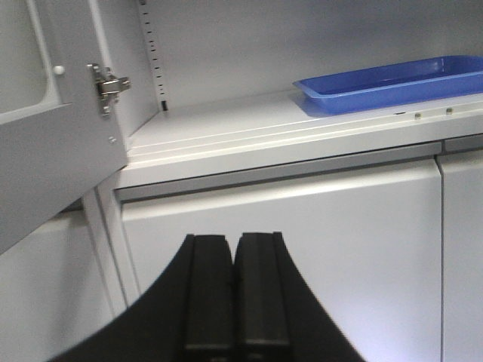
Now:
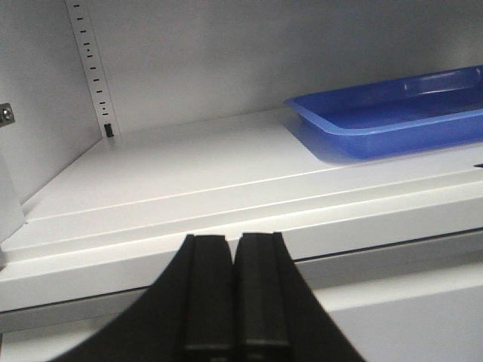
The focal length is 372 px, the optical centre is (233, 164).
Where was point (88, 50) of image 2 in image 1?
[152, 45]
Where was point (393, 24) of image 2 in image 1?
[382, 25]
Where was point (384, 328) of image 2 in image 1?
[336, 205]
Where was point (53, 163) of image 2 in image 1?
[135, 121]
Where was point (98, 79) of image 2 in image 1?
[158, 67]
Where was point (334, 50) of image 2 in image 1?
[335, 45]
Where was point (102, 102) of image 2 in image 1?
[160, 85]
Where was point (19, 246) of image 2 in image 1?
[135, 154]
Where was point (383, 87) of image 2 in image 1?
[367, 73]
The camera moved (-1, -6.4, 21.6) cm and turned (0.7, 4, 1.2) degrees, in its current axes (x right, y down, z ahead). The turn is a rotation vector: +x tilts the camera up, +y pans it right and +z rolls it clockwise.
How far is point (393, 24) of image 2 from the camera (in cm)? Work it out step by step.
Match in image 1: (382, 25)
Lens distortion: small
Corrected for the turn = (382, 25) rotated by (-0.7, -4, -1.2) degrees = (349, 31)
Disparity in x = 349 - 393 = -44 px
Pixels from centre = 349 - 233 = 116 px
Depth = (focal length * move right - pixels from centre * move ahead) / disparity = (372 * (-1) - 116 * 21.6) / (-44) = (-372 - 2505.6) / (-44) = -2877.6 / (-44) = 65.4 cm
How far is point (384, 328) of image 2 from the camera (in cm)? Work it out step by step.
Match in image 1: (336, 205)
Lens distortion: small
Corrected for the turn = (336, 205) rotated by (-0.7, -4, -1.2) degrees = (310, 207)
Disparity in y = 207 - 328 = -121 px
Pixels from centre = 207 - 164 = 43 px
Depth = (focal length * move down - pixels from centre * move ahead) / disparity = (372 * (-6.4) - 43 * 21.6) / (-121) = (-2380.8 - 928.8) / (-121) = -3309.6 / (-121) = 27.4 cm
